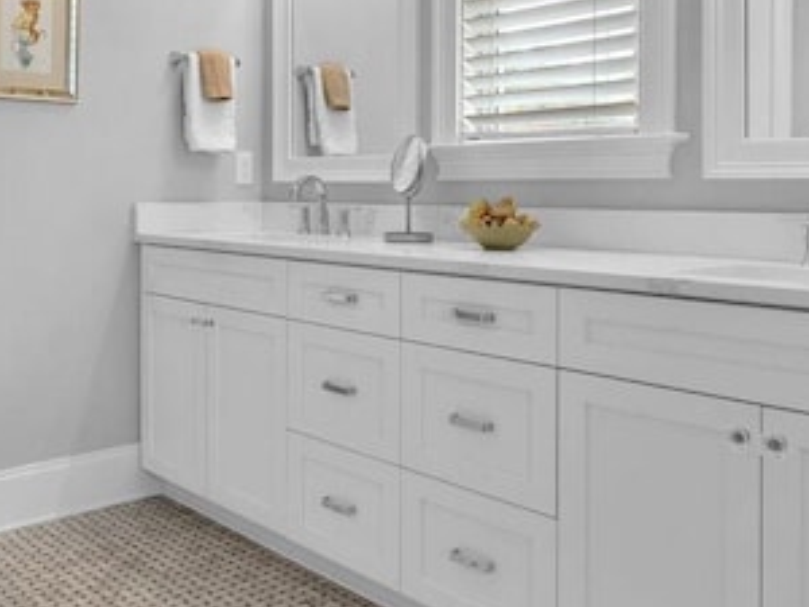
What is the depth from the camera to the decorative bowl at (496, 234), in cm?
238.3
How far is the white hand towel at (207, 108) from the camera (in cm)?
334.0
